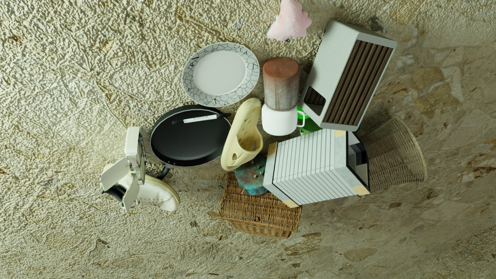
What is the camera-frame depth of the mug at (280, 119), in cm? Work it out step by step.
Edges: (261, 119), (305, 119)
True span across the view: about 11.5 cm
Span in the image = 305 - 261 = 44 px
Focal length: about 360 px
Depth = focal length * true span / span in the image = 360 * 11.5 / 44 = 94.1 cm
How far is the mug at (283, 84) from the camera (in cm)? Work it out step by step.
Edges: (281, 56), (281, 111)
True span across the view: about 13.6 cm
Span in the image = 111 - 56 = 55 px
Depth = focal length * true span / span in the image = 360 * 13.6 / 55 = 89.0 cm
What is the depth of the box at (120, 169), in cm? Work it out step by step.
Edges: (139, 127), (101, 192)
True span across the view: about 19.2 cm
Span in the image = sqrt((139 - 101)^2 + (192 - 127)^2) = 75 px
Depth = focal length * true span / span in the image = 360 * 19.2 / 75 = 92.2 cm
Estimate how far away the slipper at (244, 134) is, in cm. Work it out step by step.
Edges: (256, 98), (229, 171)
True span across the view: about 21.6 cm
Span in the image = sqrt((256 - 229)^2 + (171 - 98)^2) = 78 px
Depth = focal length * true span / span in the image = 360 * 21.6 / 78 = 99.7 cm
